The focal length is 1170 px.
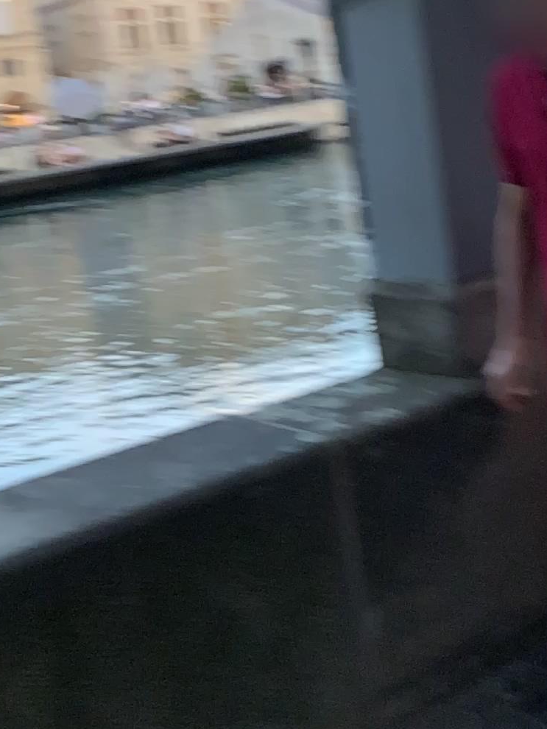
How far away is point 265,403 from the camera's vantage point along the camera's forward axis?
274 cm

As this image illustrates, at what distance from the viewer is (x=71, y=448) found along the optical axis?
8.57 ft

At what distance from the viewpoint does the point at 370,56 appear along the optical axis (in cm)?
273

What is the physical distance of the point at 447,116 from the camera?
2736 millimetres

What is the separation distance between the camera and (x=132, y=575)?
226 cm

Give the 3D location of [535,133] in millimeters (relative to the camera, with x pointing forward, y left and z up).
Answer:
(2120, -485, 426)

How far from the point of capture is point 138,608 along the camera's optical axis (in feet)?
7.44

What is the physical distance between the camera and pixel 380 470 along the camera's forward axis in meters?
2.59

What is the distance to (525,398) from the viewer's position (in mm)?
2786

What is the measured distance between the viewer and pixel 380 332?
2.95 metres

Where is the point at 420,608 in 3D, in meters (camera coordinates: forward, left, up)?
(2.70, -0.33, -0.55)
